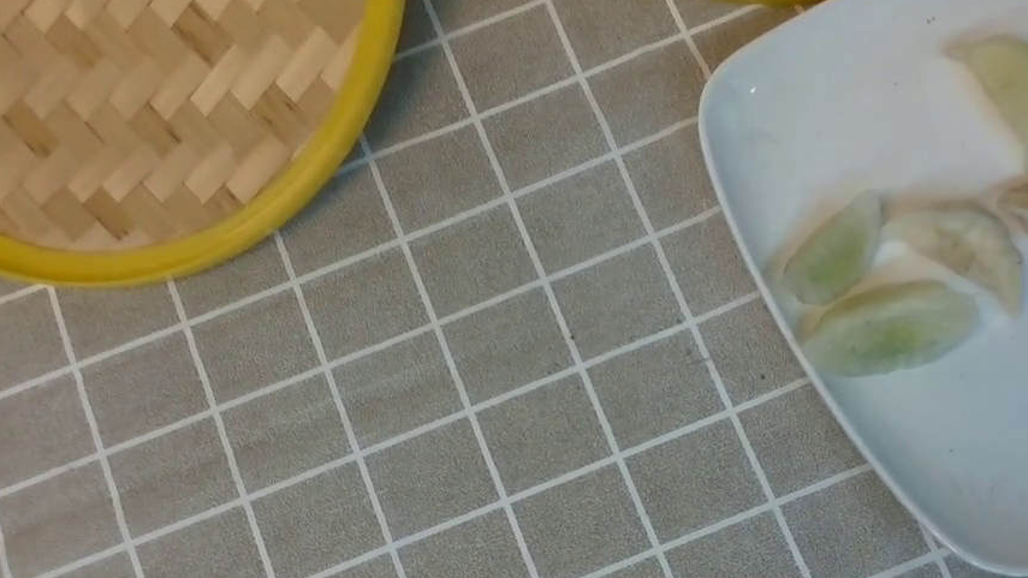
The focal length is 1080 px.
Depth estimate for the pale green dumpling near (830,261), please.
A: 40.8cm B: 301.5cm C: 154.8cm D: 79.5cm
A
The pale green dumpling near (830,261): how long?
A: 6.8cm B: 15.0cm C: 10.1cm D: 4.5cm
D
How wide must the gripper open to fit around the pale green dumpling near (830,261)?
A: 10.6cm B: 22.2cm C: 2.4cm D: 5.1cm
C
